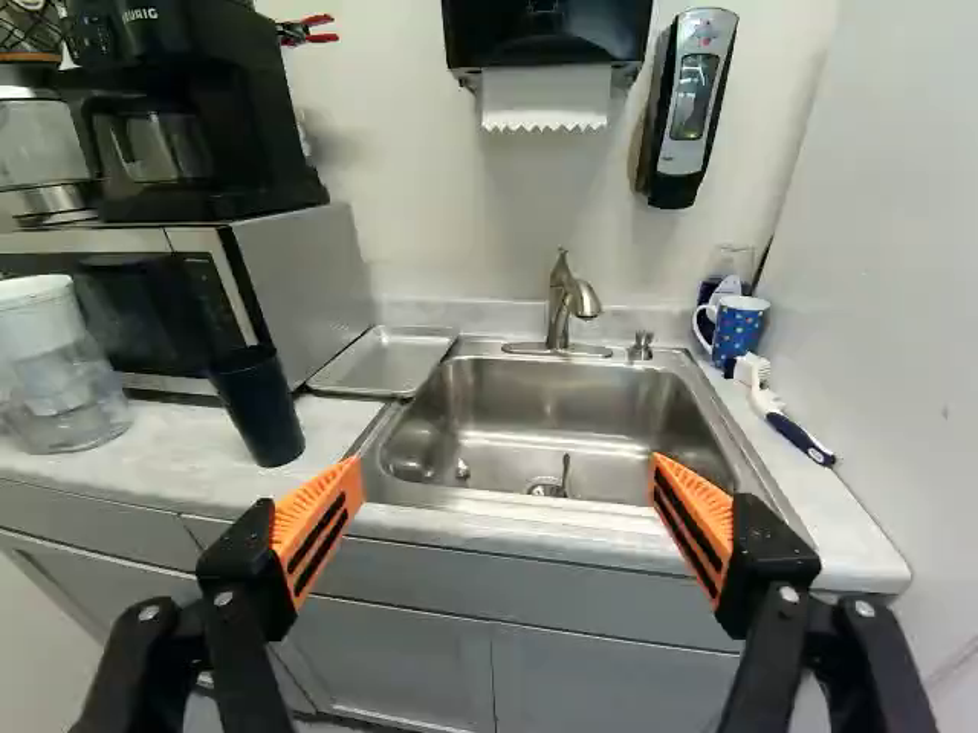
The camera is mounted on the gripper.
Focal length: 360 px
how long the dark cup is?
(A) 0.348 m
(B) 1.348 m
(C) 0.177 m
(D) 0.685 m
C
Which of the microwave and the mug is the camera farther from?
(A) the mug
(B) the microwave
A
Based on this photo, what's the distance between the dark cup located at column 249, row 381 and the microwave located at column 174, row 297?
(A) 0.158 m
(B) 0.246 m
B
Say which is more distant from the camera: the tray or the dark cup.
(A) the dark cup
(B) the tray
B
